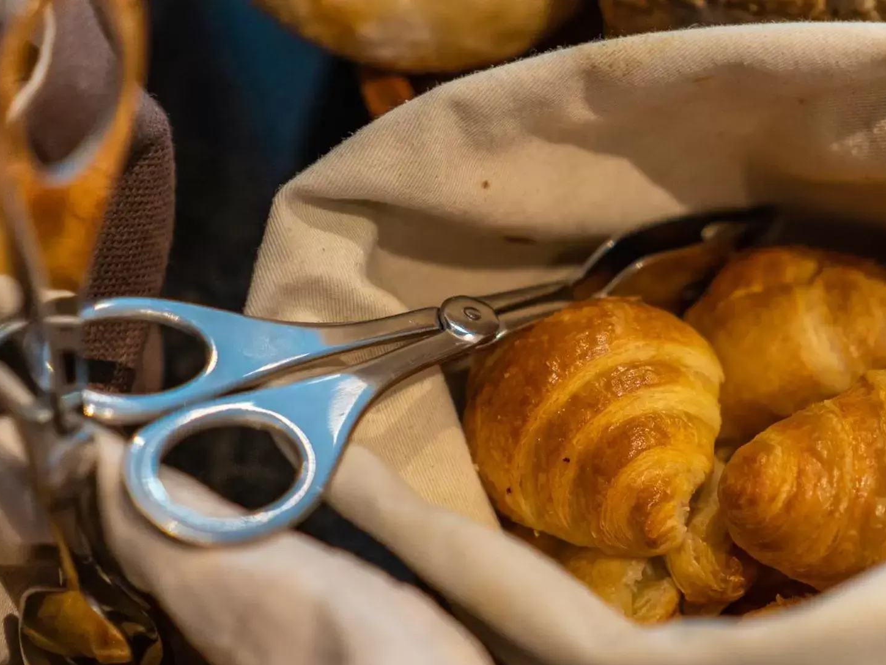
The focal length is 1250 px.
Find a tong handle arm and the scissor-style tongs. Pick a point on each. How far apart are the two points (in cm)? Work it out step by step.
Tong handle arm: at (298, 427), depth ≈ 31.3 cm
Scissor-style tongs: at (363, 382), depth ≈ 32.7 cm
Gap across the image ≈ 1.8 cm
Depth gap = 32.7 - 31.3 = 1.4 cm
Straight-line distance = √(gap across the image² + depth gap²) = √(1.8² + 1.4²) = 2.3 cm
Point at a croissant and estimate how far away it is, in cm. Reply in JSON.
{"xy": [875, 468], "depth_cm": 35.1}
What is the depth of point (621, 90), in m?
0.368
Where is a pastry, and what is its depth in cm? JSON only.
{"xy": [826, 326], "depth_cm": 38.5}
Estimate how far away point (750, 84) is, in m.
0.365
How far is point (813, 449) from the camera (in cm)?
35.2
